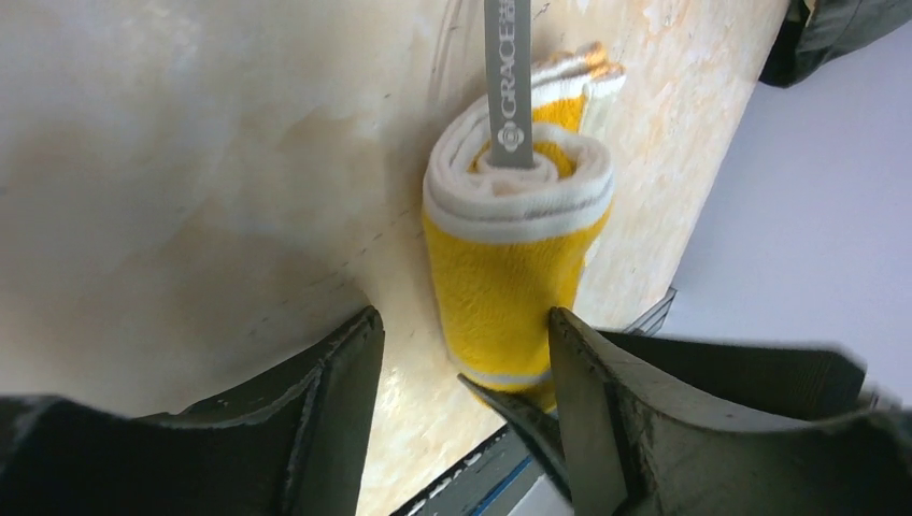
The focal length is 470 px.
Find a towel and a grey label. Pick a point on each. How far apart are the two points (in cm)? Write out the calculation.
Towel: at (514, 220), depth ~ 12.2 cm
Grey label: at (498, 54), depth ~ 11.8 cm
Difference in the image plane ~ 4.2 cm
Depth difference = 12.2 - 11.8 = 0.4 cm
Straight-line distance = sqrt(difference in the image plane**2 + depth difference**2) = sqrt(4.2**2 + 0.4**2) = 4.2 cm
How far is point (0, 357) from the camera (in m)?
0.08
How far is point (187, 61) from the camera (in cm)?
8.1
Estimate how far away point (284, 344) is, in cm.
12.7
